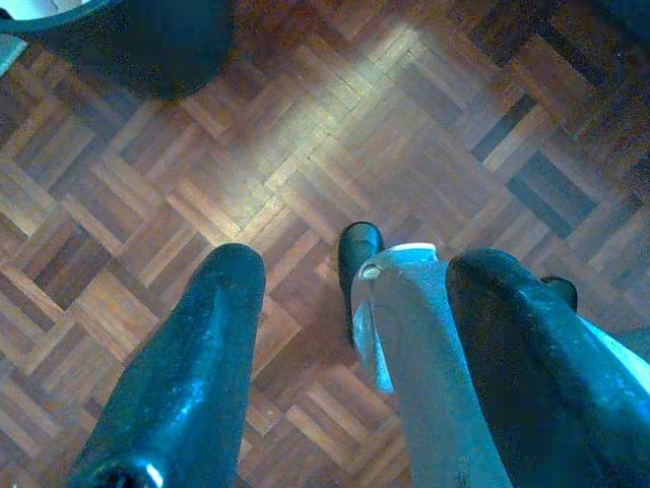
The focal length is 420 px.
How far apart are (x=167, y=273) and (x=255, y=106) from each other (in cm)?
29.9

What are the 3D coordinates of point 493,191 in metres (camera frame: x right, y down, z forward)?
(0.263, -0.080, 0.639)

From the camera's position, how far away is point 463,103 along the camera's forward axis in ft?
2.08

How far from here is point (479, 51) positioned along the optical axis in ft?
2.07

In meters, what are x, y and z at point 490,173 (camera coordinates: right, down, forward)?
(0.258, -0.108, 0.638)

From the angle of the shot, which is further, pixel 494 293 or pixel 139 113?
pixel 139 113

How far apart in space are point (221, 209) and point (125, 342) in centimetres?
26.3

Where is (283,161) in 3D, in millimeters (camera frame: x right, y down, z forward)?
(-63, -127, 644)

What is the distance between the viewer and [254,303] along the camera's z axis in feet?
0.27

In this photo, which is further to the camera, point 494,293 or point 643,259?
point 643,259

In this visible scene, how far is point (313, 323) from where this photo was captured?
0.65 metres

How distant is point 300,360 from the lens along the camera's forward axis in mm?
655

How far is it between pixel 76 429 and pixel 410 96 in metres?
0.75

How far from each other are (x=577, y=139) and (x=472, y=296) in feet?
2.22

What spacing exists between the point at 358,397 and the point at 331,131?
1.379ft

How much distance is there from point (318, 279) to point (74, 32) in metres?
0.43

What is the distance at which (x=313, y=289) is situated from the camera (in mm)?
649

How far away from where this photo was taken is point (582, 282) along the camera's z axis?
2.104 feet

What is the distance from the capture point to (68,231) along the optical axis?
0.66m

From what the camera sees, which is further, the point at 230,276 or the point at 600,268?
the point at 600,268

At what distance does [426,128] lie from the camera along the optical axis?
0.64 meters
